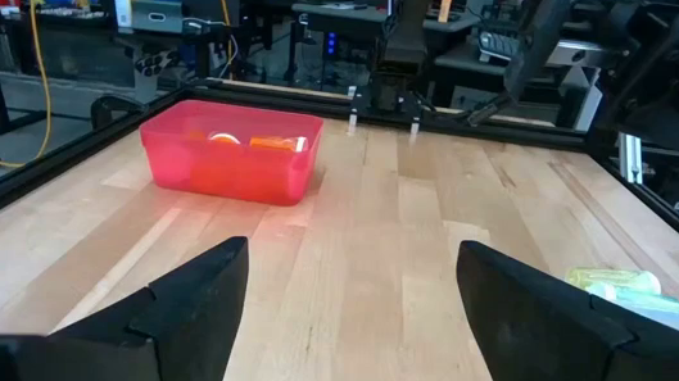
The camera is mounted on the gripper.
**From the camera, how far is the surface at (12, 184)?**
396mm

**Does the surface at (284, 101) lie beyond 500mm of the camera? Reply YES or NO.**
YES

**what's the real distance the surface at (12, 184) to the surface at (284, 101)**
450mm

